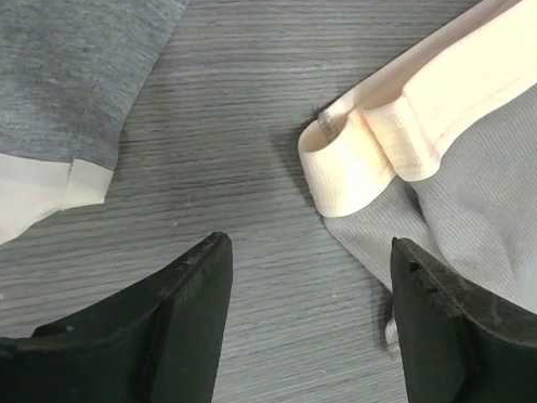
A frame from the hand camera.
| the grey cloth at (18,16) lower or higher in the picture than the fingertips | higher |
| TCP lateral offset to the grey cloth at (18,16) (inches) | left by 3 |
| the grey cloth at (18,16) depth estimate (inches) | 6 |
